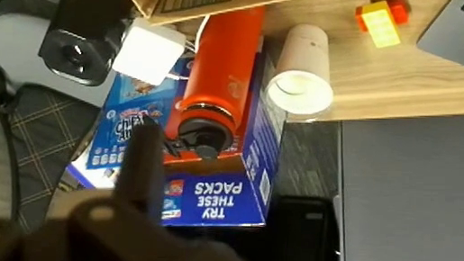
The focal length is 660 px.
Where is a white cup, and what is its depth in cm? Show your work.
Pixel: (300, 93)
Edges: (300, 24), (300, 114)
Span in pixels = 114 − 24 = 90 px
Actual span ≈ 12.5 cm
Depth = focal length × actual span ÷ span in pixels = 660 × 12.5 ÷ 90 = 91.7 cm
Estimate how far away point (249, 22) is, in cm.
87.4
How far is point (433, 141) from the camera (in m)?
1.261
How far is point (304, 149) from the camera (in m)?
2.390
